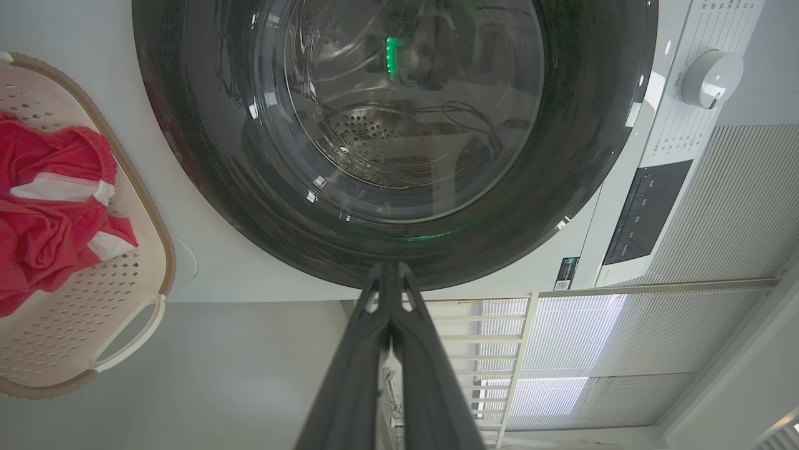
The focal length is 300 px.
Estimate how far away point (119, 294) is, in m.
0.387
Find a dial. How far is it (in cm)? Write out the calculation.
Position in the image: (711, 78)
Edge pixels: (704, 108), (719, 50)
Size in pixels = √((719 - 704)² + (108 - 50)²) = 60 px
True size ≈ 5.7 cm
Depth = focal length × true size / size in pixels = 300 × 5.7 / 60 = 28.5 cm
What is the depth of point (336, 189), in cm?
41.4
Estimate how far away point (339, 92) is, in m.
0.367
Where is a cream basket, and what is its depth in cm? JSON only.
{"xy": [94, 299], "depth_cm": 38.0}
